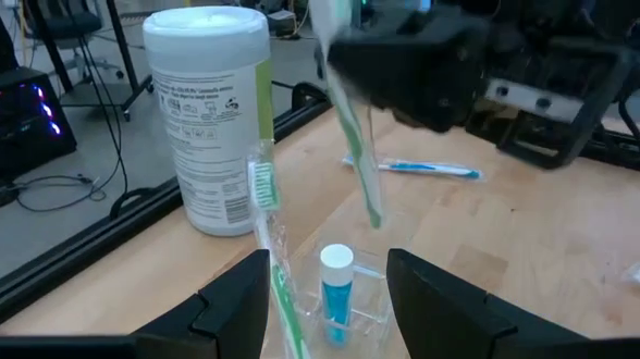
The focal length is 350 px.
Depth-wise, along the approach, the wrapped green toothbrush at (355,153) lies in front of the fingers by 10.6 centimeters.
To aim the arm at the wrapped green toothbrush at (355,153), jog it 2.5 centimeters to the right and 1.0 centimeters up.
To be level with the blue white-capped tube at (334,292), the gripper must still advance 11.3 centimeters.
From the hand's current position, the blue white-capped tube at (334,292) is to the right.
